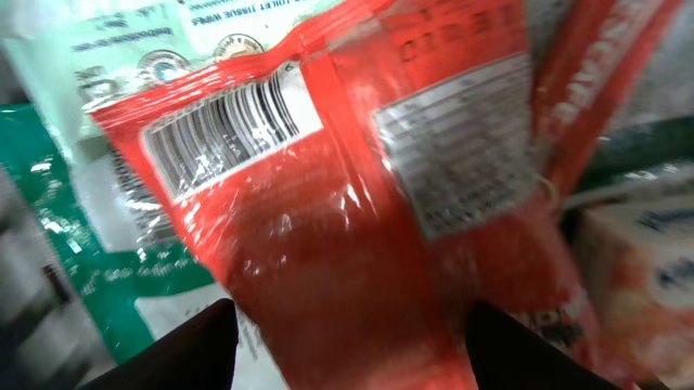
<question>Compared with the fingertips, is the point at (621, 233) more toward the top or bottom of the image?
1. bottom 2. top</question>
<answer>2. top</answer>
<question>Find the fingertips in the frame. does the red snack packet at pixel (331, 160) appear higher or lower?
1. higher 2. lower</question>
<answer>1. higher</answer>
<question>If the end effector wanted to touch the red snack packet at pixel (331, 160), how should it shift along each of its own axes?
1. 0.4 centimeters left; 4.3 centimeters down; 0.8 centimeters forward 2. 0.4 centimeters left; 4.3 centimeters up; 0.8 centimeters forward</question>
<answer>2. 0.4 centimeters left; 4.3 centimeters up; 0.8 centimeters forward</answer>
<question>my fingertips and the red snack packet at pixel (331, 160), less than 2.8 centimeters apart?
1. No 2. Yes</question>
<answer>1. No</answer>
